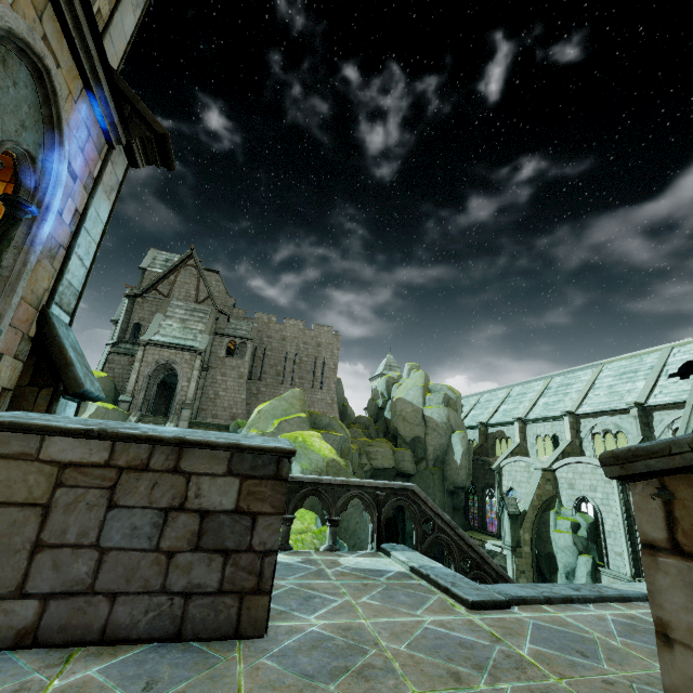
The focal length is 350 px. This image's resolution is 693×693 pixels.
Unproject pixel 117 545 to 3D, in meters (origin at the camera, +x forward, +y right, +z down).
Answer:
(2.94, -1.94, 1.68)

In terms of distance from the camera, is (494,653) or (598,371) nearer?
(494,653)

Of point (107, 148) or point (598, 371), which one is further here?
point (598, 371)

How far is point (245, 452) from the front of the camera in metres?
3.42

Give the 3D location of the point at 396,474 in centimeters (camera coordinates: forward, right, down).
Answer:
(3584, 521, 1327)

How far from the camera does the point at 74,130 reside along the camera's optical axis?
16.0 feet

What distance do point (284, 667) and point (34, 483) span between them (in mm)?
2513

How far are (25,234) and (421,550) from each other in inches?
321

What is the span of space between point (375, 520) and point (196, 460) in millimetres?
4618

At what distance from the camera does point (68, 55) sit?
14.8 ft

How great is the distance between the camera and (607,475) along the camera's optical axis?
44.0 inches

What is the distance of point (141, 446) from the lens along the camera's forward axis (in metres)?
3.20

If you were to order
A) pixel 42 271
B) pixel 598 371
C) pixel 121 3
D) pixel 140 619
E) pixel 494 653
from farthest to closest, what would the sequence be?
pixel 598 371
pixel 121 3
pixel 42 271
pixel 494 653
pixel 140 619

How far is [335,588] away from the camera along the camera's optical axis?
175 inches

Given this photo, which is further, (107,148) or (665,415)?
(665,415)

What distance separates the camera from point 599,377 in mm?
33469

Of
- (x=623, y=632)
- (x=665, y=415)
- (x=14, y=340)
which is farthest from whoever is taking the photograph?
(x=665, y=415)

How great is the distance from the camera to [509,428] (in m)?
38.8

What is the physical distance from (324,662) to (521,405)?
42.8 m

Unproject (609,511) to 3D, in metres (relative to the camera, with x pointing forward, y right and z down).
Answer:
(24.30, 18.41, 11.58)

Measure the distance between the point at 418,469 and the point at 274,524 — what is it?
3576 cm

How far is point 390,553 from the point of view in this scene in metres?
6.19

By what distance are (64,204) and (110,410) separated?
22.6 meters
